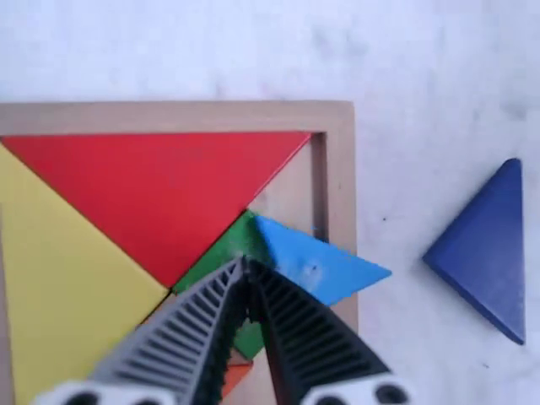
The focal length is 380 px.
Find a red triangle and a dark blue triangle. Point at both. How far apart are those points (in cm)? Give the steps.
Red triangle: pixel (161, 190), depth ≈ 12.0 cm
Dark blue triangle: pixel (485, 248), depth ≈ 13.0 cm
Gap in the image plane ≈ 10.9 cm
Depth gap = 13.0 − 12.0 = 1.0 cm
Distance = √(gap in the image plane² + depth gap²) = √(10.9² + 1.0²) = 10.9 cm
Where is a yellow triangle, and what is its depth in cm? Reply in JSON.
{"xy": [59, 288], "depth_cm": 11.9}
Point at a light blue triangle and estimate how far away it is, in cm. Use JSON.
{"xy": [316, 266], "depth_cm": 11.8}
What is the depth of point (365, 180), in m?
0.134
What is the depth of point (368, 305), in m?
0.136
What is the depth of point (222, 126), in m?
0.121
